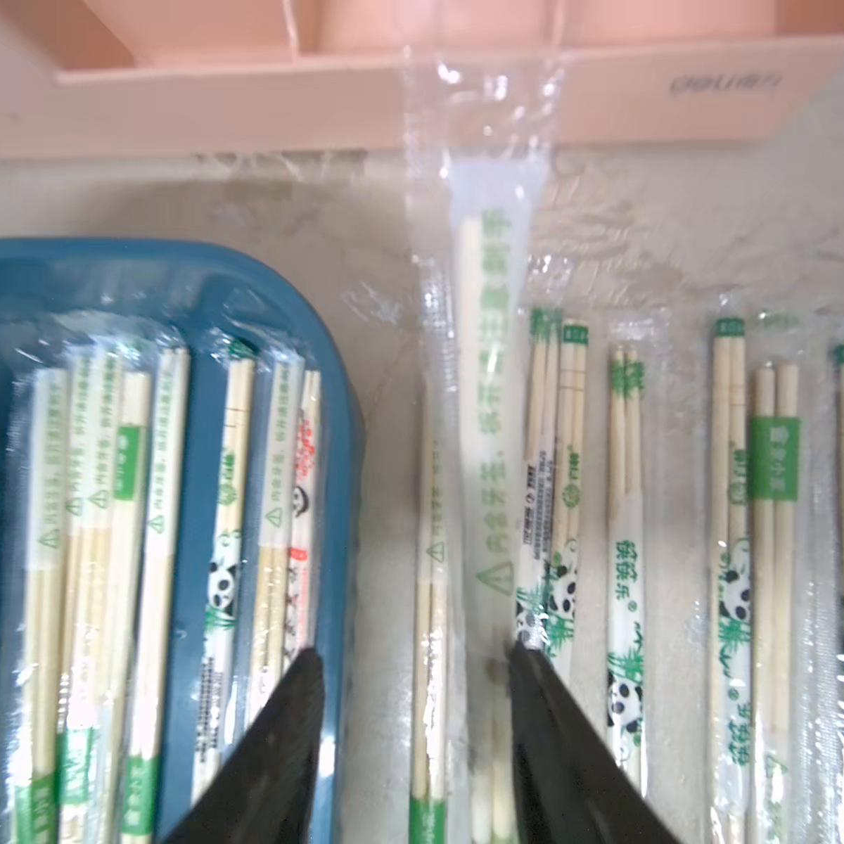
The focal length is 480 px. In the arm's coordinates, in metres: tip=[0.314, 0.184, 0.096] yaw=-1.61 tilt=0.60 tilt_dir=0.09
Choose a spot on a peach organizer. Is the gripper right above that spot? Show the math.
Peach organizer: pixel (29, 77)
Going straight down, the gripper lands at: (438, 596)
Offset right in the picture ≈ -0.134 m
Offset up in the picture ≈ 0.162 m
Picture right, in the arm's axes = (cos(yaw), sin(yaw)) = (cos(-1.61), sin(-1.61)) = (-0.039, -0.999)
Picture up, in the arm's axes = (-sin(yaw), cos(yaw)) = (0.999, -0.039)
Move = offset right · picture right + offset up · picture up = -0.134 · (-0.039, -0.999) + 0.162 · (0.999, -0.039) = (0.167, 0.128) m
Target = tip + move = (0.314, 0.184) + (0.167, 0.128) = (0.481, 0.312) m
Length of the move = √(0.167² + 0.128²) = 0.210 m
Lined up (within 0.02 m)? 0.210 ≥ 0.02, so no
